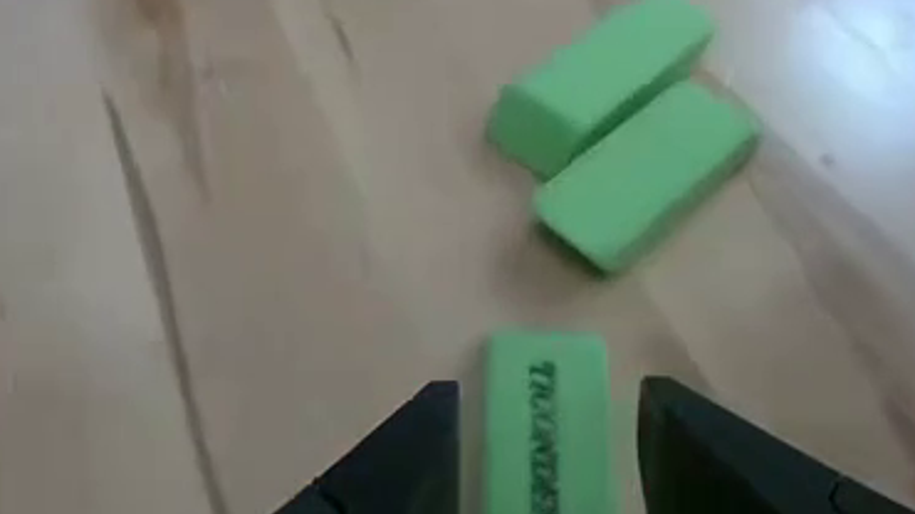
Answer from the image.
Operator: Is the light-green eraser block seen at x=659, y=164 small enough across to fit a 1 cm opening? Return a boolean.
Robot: false
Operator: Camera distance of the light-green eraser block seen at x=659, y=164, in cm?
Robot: 15.8 cm
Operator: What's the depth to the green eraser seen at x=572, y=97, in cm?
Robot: 16.7 cm
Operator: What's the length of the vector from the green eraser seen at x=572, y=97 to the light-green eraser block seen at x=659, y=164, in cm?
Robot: 2.4 cm
